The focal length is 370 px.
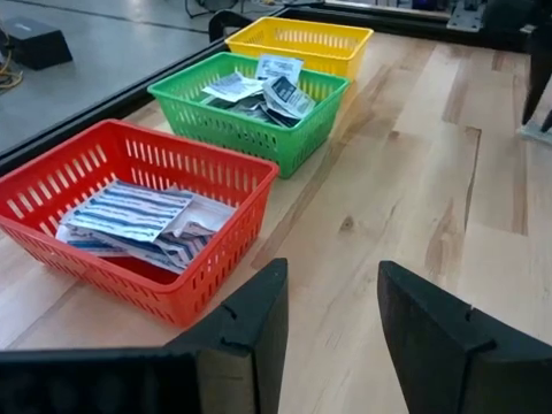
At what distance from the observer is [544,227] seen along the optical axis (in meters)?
0.271

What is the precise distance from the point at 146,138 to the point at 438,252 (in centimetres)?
22.9

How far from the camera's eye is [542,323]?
21.1cm

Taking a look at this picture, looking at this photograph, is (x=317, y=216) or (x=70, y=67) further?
(x=70, y=67)

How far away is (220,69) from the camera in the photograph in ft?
1.343

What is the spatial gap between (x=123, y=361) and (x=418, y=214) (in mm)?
283

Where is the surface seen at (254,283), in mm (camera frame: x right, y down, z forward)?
(-5, 18, 88)

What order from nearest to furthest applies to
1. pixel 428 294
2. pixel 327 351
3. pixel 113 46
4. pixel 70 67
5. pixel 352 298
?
pixel 428 294
pixel 327 351
pixel 352 298
pixel 70 67
pixel 113 46

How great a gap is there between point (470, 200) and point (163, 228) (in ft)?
0.787

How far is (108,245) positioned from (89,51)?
11.198 ft

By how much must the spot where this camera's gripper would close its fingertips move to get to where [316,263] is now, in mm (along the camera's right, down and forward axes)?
(11, 19, 147)

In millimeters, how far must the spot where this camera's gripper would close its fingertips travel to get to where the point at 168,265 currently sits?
147

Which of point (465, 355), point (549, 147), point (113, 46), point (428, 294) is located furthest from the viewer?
point (113, 46)

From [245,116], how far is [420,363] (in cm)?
25.6

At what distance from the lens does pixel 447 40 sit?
60.1 cm

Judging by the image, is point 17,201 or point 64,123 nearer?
point 17,201

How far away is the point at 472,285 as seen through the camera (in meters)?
0.235

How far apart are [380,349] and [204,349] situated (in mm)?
173

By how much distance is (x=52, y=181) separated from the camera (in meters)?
0.266

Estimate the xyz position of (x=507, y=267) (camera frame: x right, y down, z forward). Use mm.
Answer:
(160, 42, 245)

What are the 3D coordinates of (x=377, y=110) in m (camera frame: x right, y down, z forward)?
(0.117, -0.110, 0.420)

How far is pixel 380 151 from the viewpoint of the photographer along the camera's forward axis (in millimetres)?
358

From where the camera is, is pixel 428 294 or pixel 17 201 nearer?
pixel 428 294

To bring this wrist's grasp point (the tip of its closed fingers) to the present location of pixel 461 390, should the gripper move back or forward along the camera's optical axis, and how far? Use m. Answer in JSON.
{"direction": "back", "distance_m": 0.049}

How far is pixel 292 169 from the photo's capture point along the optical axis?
32.6 cm

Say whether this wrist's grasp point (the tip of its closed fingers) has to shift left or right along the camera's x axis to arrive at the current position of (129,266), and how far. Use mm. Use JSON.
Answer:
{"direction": "left", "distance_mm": 110}

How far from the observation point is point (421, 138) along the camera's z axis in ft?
1.220
